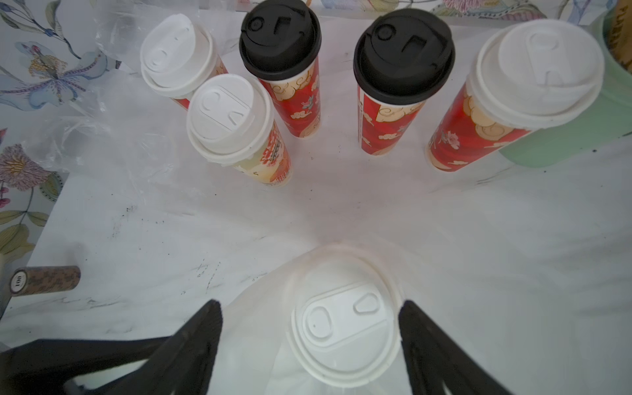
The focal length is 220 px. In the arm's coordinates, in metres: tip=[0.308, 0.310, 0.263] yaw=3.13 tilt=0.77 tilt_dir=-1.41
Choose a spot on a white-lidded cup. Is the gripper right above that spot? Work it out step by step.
White-lidded cup: pixel (342, 328)
Spot straight below the gripper: (325, 294)
Error right in the picture ≈ 0.011 m
Error up in the picture ≈ -0.020 m
Picture right, in the arm's axes = (cos(yaw), sin(yaw)) = (cos(3.13), sin(3.13)) = (-1.000, 0.012)
Picture up, in the arm's axes = (-sin(yaw), cos(yaw)) = (-0.012, -1.000)
Move = error right × picture right + error up × picture up = 0.011 × (-1.000, 0.012) + (-0.020) × (-0.012, -1.000) = (-0.011, 0.020) m
Goal = tip + move = (0.308, 0.310) + (-0.011, 0.020) = (0.297, 0.330) m
Length of the move = √((-0.011)² + 0.020²) = 0.023 m
Lined up (within 0.02 m)? 0.023 ≥ 0.02, so no
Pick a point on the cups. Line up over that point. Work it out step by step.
Cups: pixel (404, 51)
Spot straight below the gripper: (325, 294)
Error right in the picture ≈ 0.072 m
Error up in the picture ≈ 0.185 m
Picture right, in the arm's axes = (cos(yaw), sin(yaw)) = (cos(3.13), sin(3.13)) = (-1.000, 0.012)
Picture up, in the arm's axes = (-sin(yaw), cos(yaw)) = (-0.012, -1.000)
Move = error right × picture right + error up × picture up = 0.072 × (-1.000, 0.012) + 0.185 × (-0.012, -1.000) = (-0.074, -0.184) m
Goal = tip + move = (0.308, 0.310) + (-0.074, -0.184) = (0.234, 0.126) m
Length of the move = √((-0.074)² + (-0.184)²) = 0.198 m
Lined up before moving (within 0.02 m)? 0.198 ≥ 0.02, so no
